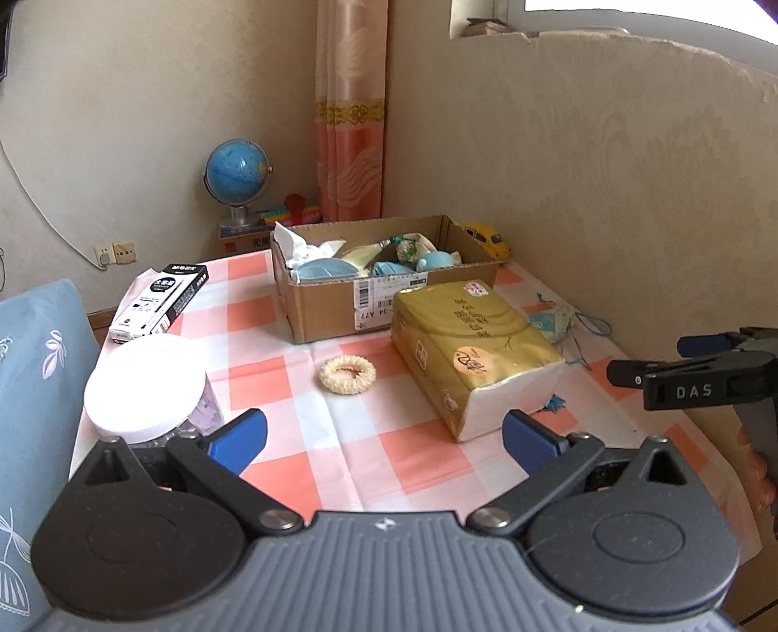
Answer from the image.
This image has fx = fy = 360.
Counting pixel rows from the top of the image, which of the globe @ (236, 170) or the blue-and-cream knitted pouch @ (555, 324) has the lower row index?
Options: the blue-and-cream knitted pouch | the globe
=> the globe
If the globe @ (236, 170) were shoved sideways into the blue-and-cream knitted pouch @ (555, 324), which side of the globe @ (236, 170) would take the hit, left or right, as the camera sees it?
Options: right | left
=> right
To reach the cream scrunchie @ (348, 373) starting at the blue-and-cream knitted pouch @ (555, 324), which would be the wrong way to move in the image, right or left?
Options: left | right
=> right
Would pushing the white-lidded jar @ (146, 384) to the left, as seen from the camera, move it toward the gold tissue pack @ (467, 341)?
Options: yes | no
=> no
